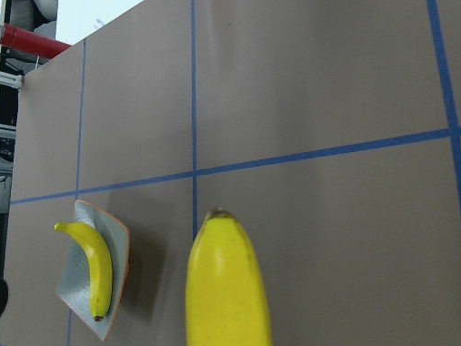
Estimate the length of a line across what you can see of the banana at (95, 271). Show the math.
True size: about 17.2 cm
Opposite edges: (74, 222), (109, 304)
Apparent size = sqrt((109 - 74)^2 + (304 - 222)^2) = 89 px
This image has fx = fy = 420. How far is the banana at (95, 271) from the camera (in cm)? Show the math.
Depth = focal length * true size / apparent size = 420 * 17.2 / 89 = 81.2 cm
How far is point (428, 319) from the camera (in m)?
0.45
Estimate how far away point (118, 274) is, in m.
0.77
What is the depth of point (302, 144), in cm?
59.1
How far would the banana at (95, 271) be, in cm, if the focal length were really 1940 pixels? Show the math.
Depth = focal length * true size / apparent size = 1940 * 17.2 / 89 = 374.9 cm
